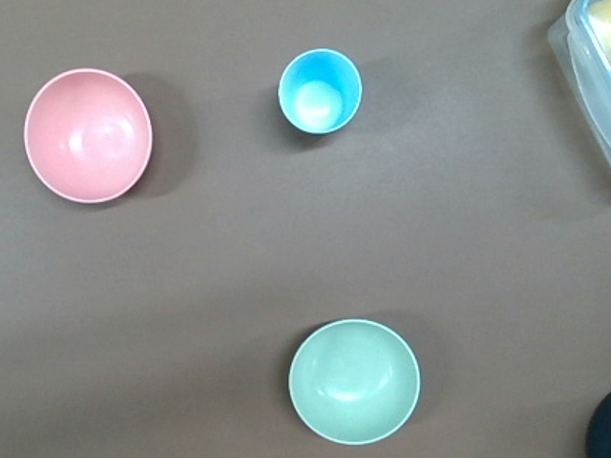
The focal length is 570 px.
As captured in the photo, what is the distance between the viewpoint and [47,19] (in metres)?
0.619

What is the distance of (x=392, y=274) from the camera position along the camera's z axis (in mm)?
633

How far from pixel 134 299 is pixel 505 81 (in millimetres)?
463

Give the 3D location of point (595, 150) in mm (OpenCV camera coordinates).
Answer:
(300, -79, 626)

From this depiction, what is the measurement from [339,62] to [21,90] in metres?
0.352

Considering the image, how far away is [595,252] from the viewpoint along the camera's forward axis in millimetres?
630

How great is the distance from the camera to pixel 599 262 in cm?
63.1

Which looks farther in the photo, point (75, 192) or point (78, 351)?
point (78, 351)

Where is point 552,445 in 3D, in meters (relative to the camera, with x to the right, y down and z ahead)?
(0.277, 0.243, 0.641)

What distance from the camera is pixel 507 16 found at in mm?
620

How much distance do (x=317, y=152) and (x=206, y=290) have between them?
0.195 metres

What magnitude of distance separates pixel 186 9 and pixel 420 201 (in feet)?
1.058

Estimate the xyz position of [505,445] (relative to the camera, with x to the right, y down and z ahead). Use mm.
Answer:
(226, 245, 641)

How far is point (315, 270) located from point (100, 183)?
0.831ft

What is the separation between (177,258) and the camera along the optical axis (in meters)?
0.632

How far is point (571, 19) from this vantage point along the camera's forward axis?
0.555m

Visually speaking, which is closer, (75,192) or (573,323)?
(75,192)

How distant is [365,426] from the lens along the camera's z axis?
0.609 m

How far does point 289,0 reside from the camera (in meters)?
0.618
